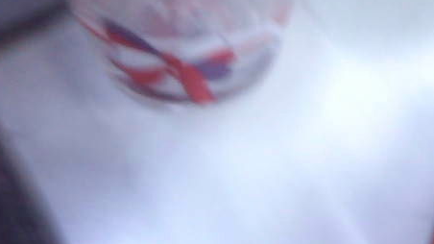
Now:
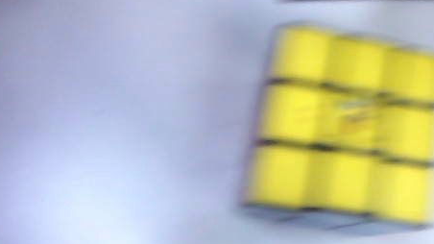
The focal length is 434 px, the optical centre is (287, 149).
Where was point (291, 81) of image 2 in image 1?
moved
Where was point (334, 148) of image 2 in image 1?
out of view
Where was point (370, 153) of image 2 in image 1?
out of view
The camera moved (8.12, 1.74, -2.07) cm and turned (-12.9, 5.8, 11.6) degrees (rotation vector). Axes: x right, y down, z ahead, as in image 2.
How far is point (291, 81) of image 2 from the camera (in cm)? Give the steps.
Match in image 1: it moved, so can't triangulate
Depth by eye ≈ 12.7 cm
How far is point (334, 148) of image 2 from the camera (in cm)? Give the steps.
Match in image 1: out of view, so can't triangulate
Depth by eye ≈ 12.6 cm
